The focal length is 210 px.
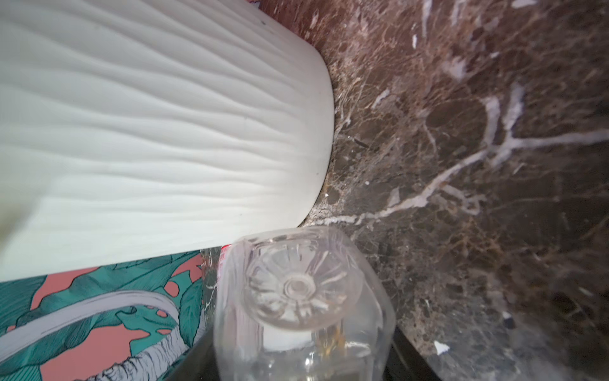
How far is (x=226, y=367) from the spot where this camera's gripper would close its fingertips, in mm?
34

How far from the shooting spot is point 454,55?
0.119 m

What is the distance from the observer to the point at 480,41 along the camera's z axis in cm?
10.9

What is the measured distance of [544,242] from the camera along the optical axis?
0.090 meters

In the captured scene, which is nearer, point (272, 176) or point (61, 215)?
point (61, 215)

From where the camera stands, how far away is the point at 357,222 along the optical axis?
0.172m

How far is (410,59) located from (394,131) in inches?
1.69

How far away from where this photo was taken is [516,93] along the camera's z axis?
0.322 ft

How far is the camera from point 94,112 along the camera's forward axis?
0.318 ft

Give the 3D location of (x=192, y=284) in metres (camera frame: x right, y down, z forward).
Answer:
(-0.334, 0.252, 0.653)

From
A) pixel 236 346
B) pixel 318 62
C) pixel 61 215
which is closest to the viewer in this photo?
pixel 236 346

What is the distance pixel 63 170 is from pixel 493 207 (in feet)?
0.663

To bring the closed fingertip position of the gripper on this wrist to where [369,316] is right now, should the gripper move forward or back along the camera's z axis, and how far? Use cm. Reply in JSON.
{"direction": "back", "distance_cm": 2.0}

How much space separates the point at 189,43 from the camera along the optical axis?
4.67 inches

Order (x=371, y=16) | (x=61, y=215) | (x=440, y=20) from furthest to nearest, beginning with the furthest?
1. (x=371, y=16)
2. (x=440, y=20)
3. (x=61, y=215)

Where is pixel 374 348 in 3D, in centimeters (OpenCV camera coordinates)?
(2.7, 5.2, 7.8)

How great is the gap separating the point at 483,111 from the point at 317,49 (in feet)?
0.543

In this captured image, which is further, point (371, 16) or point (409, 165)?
point (371, 16)

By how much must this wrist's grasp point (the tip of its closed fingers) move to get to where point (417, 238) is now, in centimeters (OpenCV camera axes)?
(7.2, -2.6, 3.8)

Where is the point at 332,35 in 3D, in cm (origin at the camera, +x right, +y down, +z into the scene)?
(2.9, -14.0, 19.9)

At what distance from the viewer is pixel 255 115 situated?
14.4cm

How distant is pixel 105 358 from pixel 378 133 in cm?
72.9

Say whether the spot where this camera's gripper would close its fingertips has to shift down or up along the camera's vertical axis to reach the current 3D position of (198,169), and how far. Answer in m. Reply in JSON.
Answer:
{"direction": "up", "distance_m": 0.066}

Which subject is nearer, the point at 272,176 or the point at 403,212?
the point at 403,212

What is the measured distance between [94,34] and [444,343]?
0.225 m

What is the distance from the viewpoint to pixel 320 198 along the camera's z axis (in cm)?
20.8

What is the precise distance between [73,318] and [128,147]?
2.164 ft
